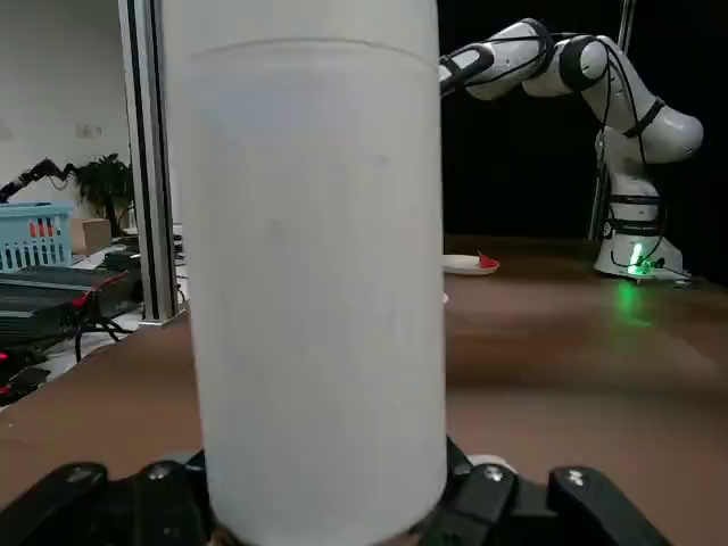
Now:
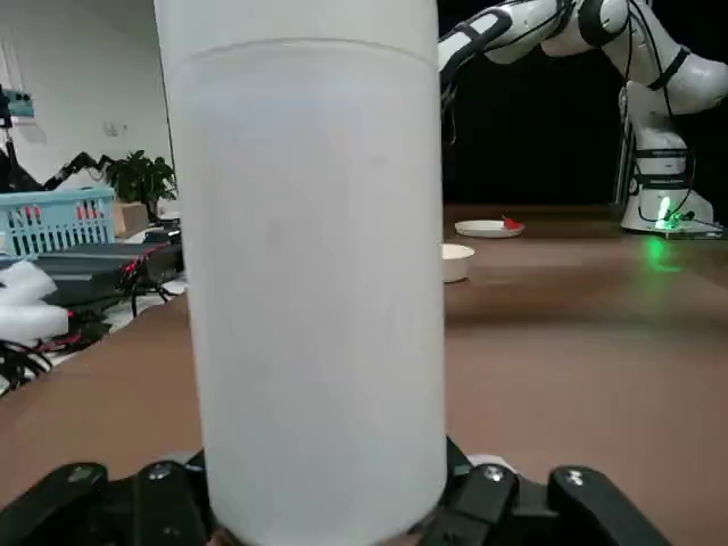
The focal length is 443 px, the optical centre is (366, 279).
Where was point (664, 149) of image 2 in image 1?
[638, 196]
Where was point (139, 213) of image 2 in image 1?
[102, 229]
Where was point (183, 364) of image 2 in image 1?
[123, 428]
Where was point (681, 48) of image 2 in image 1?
[657, 99]
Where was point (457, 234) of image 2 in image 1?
hidden
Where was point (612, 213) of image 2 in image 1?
[586, 253]
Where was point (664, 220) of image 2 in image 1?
[636, 265]
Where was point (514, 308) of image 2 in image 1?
[487, 366]
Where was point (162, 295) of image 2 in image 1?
[112, 333]
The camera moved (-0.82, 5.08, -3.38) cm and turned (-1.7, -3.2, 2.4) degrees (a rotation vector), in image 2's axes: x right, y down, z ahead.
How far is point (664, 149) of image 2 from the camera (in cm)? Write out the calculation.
Match in image 1: (638, 196)
Lens distortion: small
Without the rotation = (638, 196) rotated by (1.7, 3.2, -2.4) degrees = (671, 167)
Parallax in y = 167 - 149 = 18 px
Pixels from centre = 167 - 279 = -112 px
Depth = (focal length * move down - pixels from centre * move ahead) / parallax = (443 * 5.08 - (-112) * (-3.38)) / 18 = (2250.44 - 378.56) / 18 = 1871.88 / 18 = 104.0 cm
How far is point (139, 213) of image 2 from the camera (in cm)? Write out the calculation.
Match in image 1: (102, 229)
Lens distortion: small
Without the rotation = (102, 229) rotated by (1.7, 3.2, -2.4) degrees = (132, 228)
Parallax in y = 228 - 213 = 15 px
Pixels from centre = 228 - 279 = -51 px
Depth = (focal length * move down - pixels from centre * move ahead) / parallax = (443 * 5.08 - (-51) * (-3.38)) / 15 = (2250.44 - 172.38) / 15 = 2078.06 / 15 = 138.5 cm
